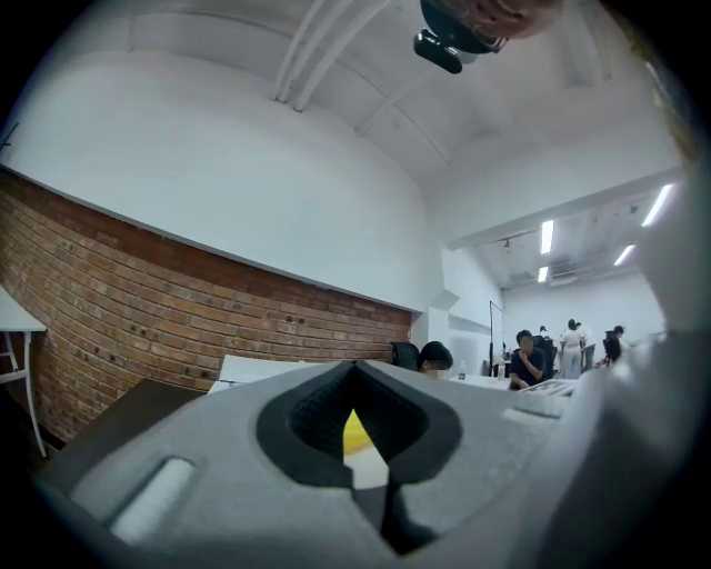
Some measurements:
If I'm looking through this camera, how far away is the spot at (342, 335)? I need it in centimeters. 108.4 cm
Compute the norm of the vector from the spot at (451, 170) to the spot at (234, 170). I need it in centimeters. 220.2 cm
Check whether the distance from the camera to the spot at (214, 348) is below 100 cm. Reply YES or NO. YES
